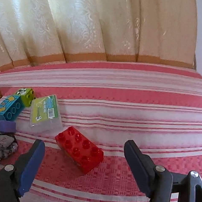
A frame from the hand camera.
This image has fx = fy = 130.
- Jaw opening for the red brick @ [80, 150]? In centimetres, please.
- 3.2 cm.
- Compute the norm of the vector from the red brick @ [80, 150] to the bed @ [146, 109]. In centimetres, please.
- 14.8 cm.
